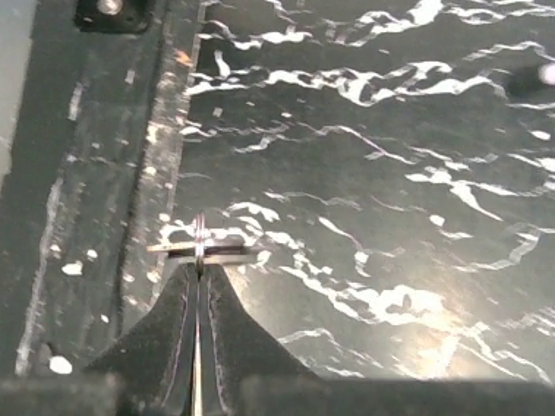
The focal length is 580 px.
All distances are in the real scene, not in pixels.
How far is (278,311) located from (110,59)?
0.253 metres

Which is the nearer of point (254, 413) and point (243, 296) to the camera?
point (254, 413)

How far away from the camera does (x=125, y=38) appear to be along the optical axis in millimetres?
477

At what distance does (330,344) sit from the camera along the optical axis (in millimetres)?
411

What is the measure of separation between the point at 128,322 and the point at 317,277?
5.93 inches

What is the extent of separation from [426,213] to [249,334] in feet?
1.116

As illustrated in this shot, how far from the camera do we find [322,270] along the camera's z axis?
0.420 metres

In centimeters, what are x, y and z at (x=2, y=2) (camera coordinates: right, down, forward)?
(-25.4, -19.1, 50.0)

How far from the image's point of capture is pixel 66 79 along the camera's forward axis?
1.562 feet

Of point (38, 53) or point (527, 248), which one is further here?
point (38, 53)

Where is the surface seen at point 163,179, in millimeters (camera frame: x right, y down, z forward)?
(-92, -23, 452)

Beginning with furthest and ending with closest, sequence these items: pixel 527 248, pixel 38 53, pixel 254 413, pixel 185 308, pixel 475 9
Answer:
1. pixel 38 53
2. pixel 475 9
3. pixel 527 248
4. pixel 185 308
5. pixel 254 413

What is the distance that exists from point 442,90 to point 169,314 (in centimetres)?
36.9

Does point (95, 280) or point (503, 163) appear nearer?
point (503, 163)

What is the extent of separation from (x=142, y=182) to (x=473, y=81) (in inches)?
10.20

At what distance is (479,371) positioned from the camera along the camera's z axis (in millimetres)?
395

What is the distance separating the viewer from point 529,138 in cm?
41.6

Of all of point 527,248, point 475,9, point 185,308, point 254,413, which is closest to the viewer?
point 254,413

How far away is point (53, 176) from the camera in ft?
1.516

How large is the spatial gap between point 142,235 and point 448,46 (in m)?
0.270

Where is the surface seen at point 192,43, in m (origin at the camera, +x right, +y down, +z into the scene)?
(-0.070, -0.136, 0.467)

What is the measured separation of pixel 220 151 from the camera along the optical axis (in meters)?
0.446

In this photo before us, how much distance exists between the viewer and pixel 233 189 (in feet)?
1.441
